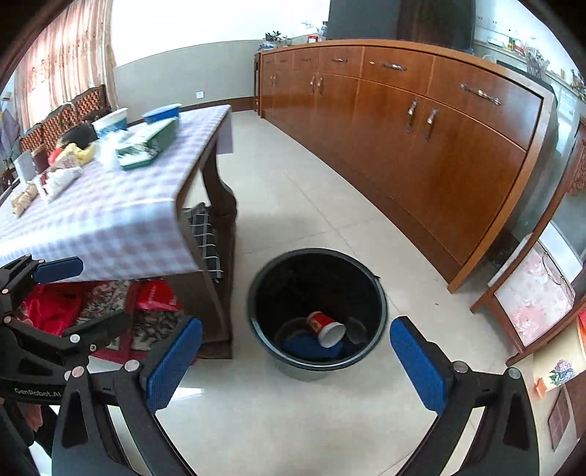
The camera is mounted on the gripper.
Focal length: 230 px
greater camera distance (pixel (123, 320), the wooden cabinet at (439, 147)) = The wooden cabinet at (439, 147)
pixel (400, 283) depth from viewpoint = 70 centimeters
pixel (159, 214) / the wooden cabinet at (439, 147) distance = 78 centimeters
pixel (438, 219) distance from viewpoint = 67 centimeters
extra camera distance pixel (390, 78) compared to pixel (159, 214) = 43 centimeters
less depth (pixel (390, 416) vs pixel (163, 229)) = Pixel (163, 229)
